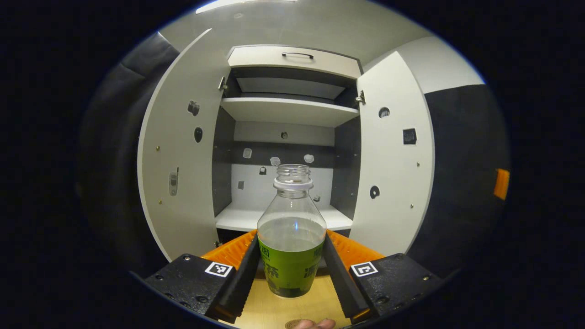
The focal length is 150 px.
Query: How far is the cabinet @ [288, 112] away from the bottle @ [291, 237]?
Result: Approx. 19.5 inches.
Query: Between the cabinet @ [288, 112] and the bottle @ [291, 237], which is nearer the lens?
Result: The bottle.
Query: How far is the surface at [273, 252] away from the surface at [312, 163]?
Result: Approx. 23.7 inches.
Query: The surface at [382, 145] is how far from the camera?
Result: Approx. 12.5 inches.
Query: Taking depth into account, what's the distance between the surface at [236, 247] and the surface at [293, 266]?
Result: Approx. 2.0 inches.
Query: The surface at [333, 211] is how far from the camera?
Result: Approx. 22.7 inches.
